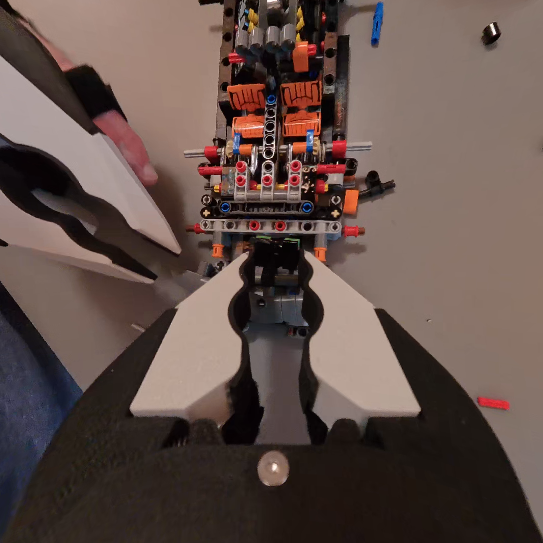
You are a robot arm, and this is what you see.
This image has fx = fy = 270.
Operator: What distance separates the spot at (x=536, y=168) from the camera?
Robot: ~0.163 meters
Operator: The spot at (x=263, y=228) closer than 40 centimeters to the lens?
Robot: yes
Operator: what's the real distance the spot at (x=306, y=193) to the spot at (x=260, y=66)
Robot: ~0.079 meters
